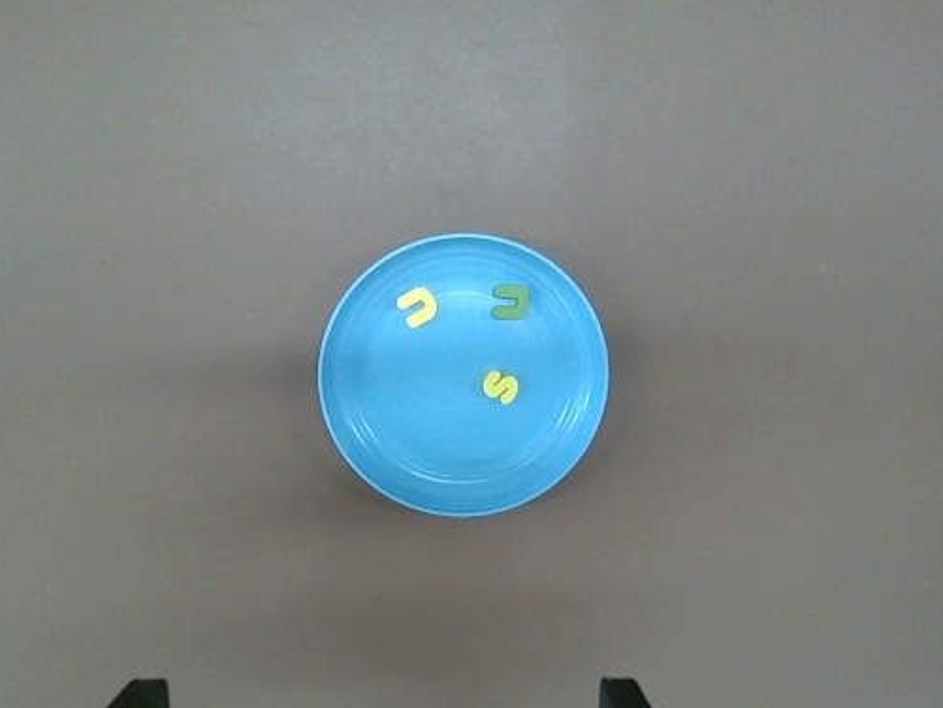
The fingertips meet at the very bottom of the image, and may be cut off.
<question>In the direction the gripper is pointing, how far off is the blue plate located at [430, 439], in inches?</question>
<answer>14.4 in</answer>
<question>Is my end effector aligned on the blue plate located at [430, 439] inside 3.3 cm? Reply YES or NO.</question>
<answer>YES</answer>
